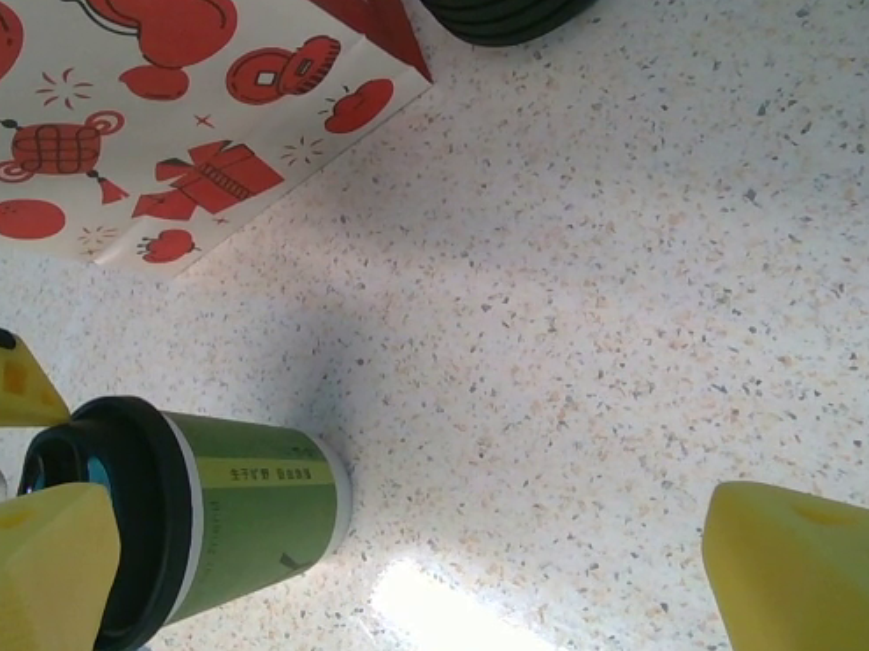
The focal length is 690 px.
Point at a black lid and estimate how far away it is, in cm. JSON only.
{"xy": [120, 446], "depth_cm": 23.0}
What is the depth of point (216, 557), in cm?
23.8
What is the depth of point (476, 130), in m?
0.315
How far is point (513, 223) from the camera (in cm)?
29.4
